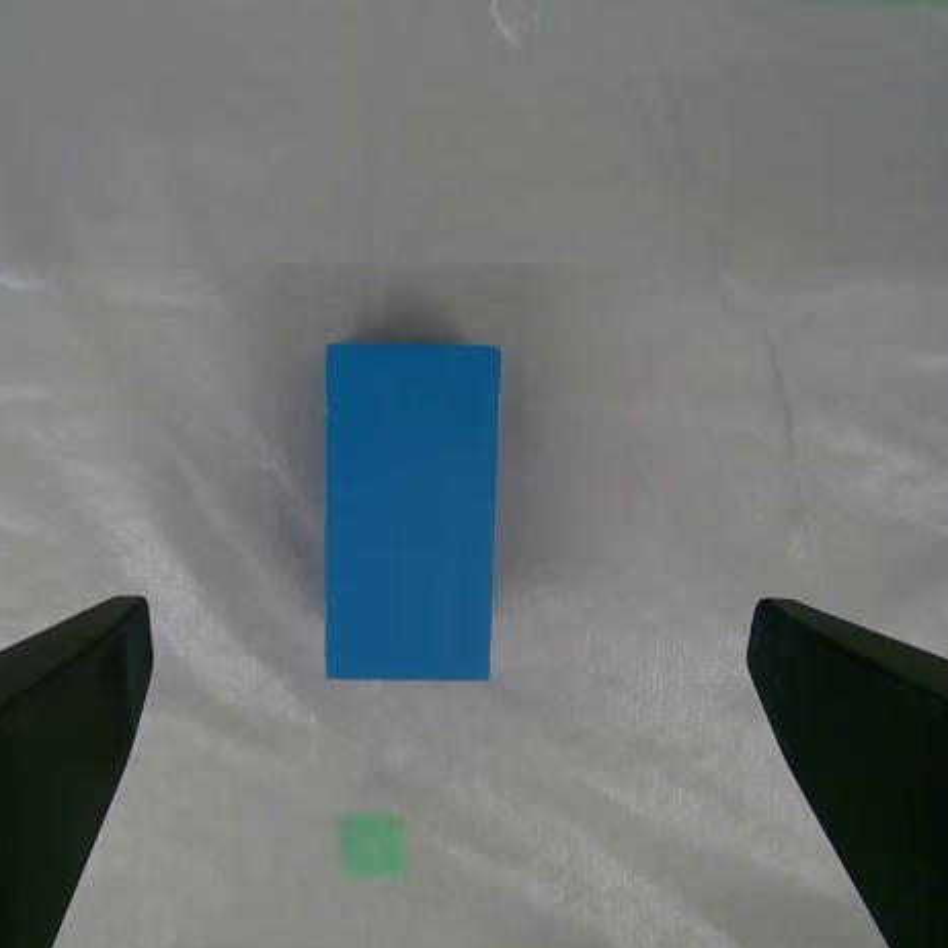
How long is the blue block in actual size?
78mm

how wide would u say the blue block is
38mm

